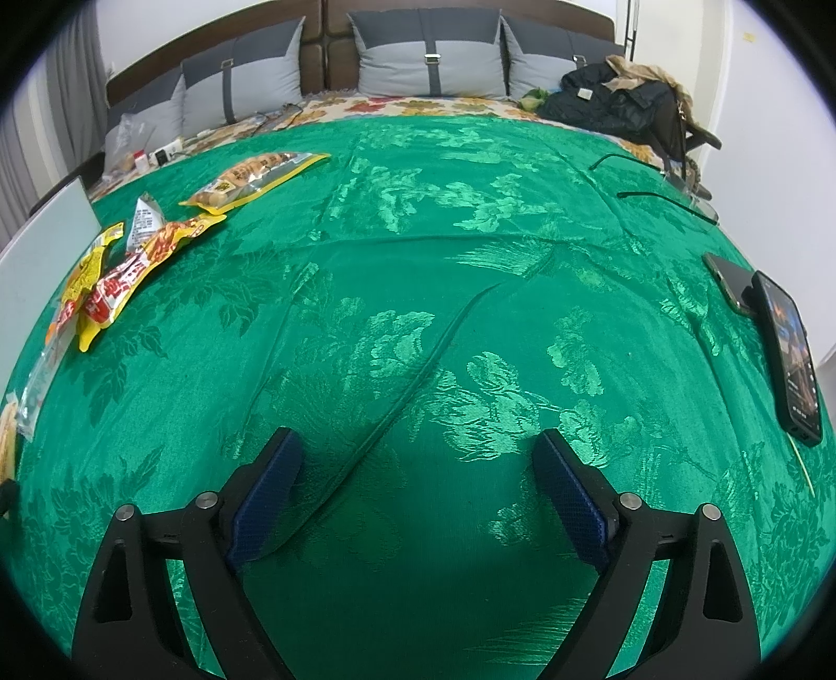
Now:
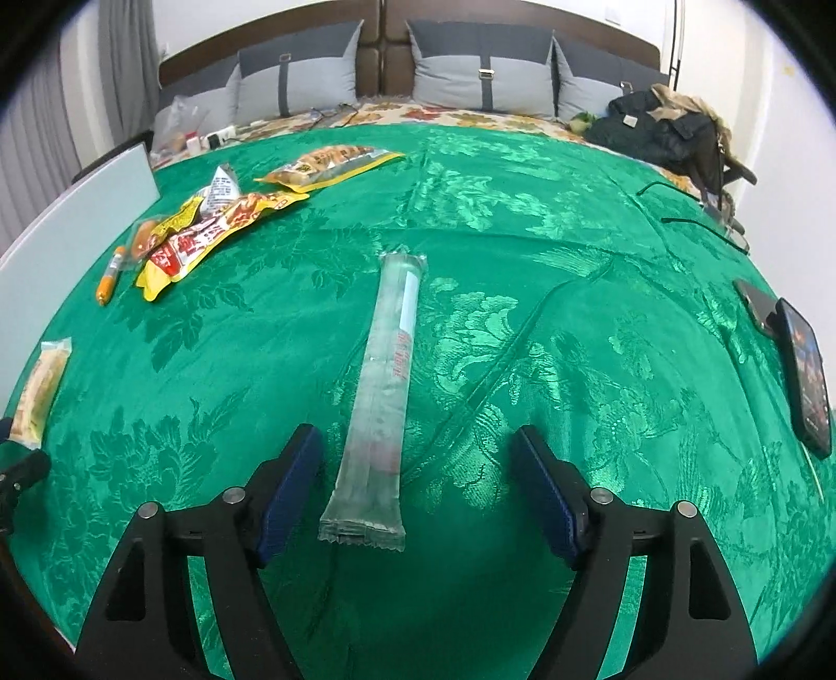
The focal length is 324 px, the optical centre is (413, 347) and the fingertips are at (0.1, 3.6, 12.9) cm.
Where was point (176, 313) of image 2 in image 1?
[107, 362]
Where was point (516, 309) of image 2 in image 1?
[431, 327]
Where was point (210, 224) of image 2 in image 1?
[133, 262]
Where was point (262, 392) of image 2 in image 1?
[174, 449]
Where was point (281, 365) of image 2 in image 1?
[189, 418]
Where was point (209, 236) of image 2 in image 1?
[132, 275]
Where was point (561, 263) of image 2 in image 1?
[492, 262]
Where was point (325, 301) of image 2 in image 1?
[229, 341]
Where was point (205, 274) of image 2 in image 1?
[130, 318]
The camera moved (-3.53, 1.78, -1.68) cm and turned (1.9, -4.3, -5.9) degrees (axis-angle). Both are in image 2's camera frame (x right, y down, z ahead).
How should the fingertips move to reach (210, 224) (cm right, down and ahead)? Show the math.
Same point in image 1: (133, 262)
Lens distortion: too large to triangulate
Depth ≈ 21.4 cm
Right of the camera ≈ -16.6 cm
Down from the camera ≈ -10.1 cm
From the fingertips = (right, down, depth) − fingertips = (-16.6, -10.1, 21.4) − (0.1, 3.6, 12.9) = (-16.7, -13.7, 8.5) cm
Would the fingertips close on that exact spot? no
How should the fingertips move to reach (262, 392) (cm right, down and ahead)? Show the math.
Same point in image 1: (174, 449)
Lens distortion: too large to triangulate
Depth ≈ 13.8 cm
Right of the camera ≈ -7.0 cm
Down from the camera ≈ 2.1 cm
From the fingertips = (right, down, depth) − fingertips = (-7.0, 2.1, 13.8) − (0.1, 3.6, 12.9) = (-7.1, -1.5, 0.9) cm
Would the fingertips close on that exact spot? no
